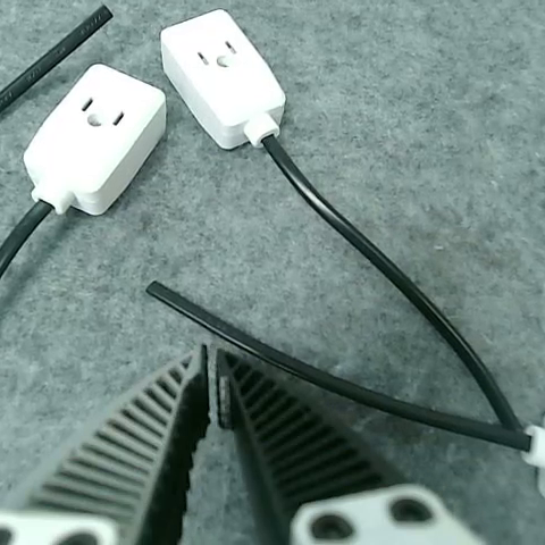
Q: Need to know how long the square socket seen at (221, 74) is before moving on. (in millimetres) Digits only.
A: 53
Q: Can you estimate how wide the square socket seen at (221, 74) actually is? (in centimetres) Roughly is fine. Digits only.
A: 3
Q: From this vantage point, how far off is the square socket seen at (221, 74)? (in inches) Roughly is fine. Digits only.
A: 7
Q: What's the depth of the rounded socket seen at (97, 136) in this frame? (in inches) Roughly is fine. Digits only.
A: 7
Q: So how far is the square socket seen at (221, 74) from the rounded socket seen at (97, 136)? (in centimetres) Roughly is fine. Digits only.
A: 5
